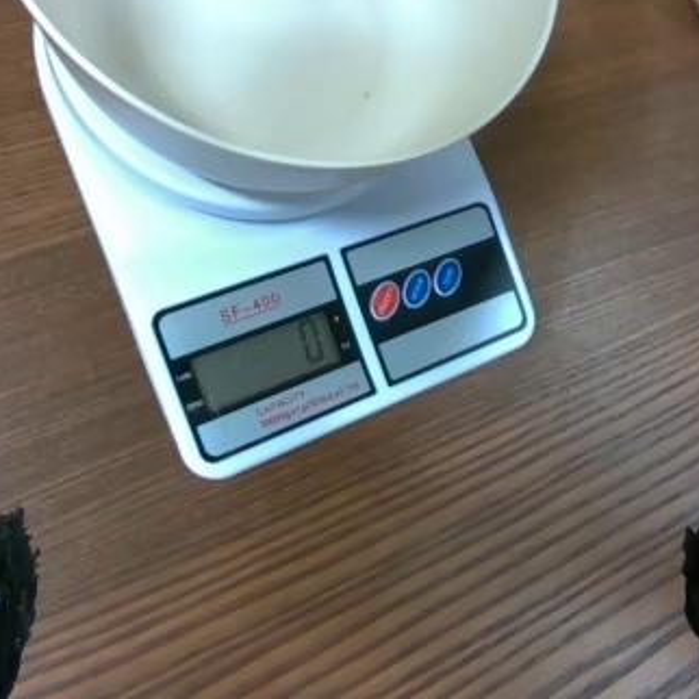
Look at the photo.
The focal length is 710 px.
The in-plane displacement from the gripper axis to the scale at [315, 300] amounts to 0.022 meters to the left and 0.040 meters down.
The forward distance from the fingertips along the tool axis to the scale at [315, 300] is 0.165 meters.
